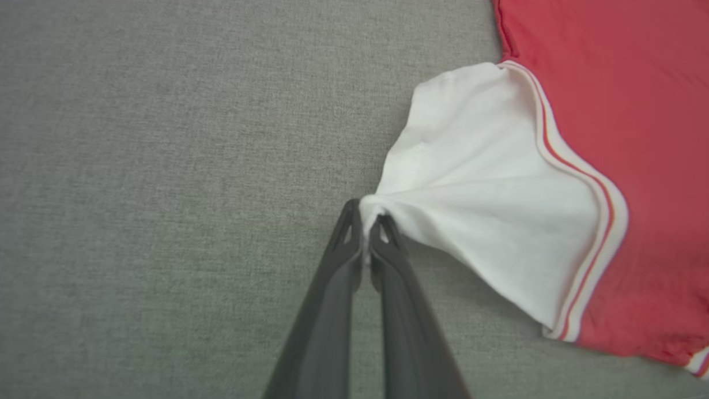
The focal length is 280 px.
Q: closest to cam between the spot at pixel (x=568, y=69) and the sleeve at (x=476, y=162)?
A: sleeve at (x=476, y=162)
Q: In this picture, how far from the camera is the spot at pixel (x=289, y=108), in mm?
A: 141
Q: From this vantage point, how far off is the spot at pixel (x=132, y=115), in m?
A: 0.129
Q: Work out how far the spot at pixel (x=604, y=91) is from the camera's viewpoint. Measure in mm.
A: 181
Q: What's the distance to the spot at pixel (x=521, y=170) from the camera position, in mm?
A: 142
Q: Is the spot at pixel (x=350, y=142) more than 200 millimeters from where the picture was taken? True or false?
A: false
